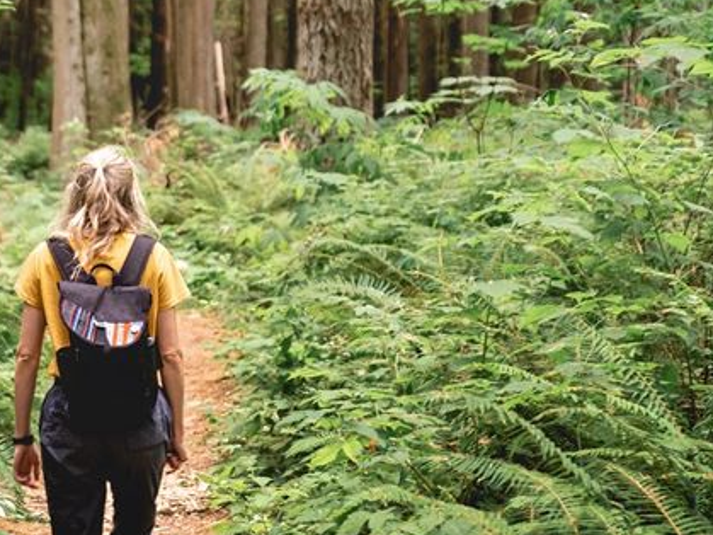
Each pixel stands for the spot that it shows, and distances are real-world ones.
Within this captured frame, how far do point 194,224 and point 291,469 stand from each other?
882 centimetres

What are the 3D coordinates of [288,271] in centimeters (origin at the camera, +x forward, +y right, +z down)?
(991, -57, 4)

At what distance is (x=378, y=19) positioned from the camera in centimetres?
3463

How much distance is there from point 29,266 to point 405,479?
6.02 feet

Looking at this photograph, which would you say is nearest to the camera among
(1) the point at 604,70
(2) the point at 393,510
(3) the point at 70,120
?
(2) the point at 393,510

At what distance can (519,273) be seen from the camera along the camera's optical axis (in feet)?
24.0

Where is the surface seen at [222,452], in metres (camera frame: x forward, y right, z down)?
(8.10, -0.91, 1.26)

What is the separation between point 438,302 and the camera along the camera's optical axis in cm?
694

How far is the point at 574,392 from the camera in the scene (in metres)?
5.12

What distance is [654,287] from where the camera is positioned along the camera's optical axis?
6736 millimetres

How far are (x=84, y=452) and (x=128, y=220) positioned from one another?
1011 millimetres

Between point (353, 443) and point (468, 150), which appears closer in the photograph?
point (353, 443)

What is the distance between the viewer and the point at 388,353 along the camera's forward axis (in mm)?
6429

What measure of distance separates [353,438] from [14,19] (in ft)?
126

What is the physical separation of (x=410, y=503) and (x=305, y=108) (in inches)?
226

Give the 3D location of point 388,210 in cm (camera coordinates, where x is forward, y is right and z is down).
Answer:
(975, 24, -45)

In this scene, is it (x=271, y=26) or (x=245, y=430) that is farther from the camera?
(x=271, y=26)

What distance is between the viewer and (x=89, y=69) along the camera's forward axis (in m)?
20.2

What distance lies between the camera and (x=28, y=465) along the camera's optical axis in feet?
17.3

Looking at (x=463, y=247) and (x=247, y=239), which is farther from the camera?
(x=247, y=239)

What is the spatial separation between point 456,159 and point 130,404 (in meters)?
7.46

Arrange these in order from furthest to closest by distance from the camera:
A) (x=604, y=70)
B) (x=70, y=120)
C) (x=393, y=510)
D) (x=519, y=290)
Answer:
(x=70, y=120) → (x=604, y=70) → (x=519, y=290) → (x=393, y=510)

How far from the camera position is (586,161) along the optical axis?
25.0 feet
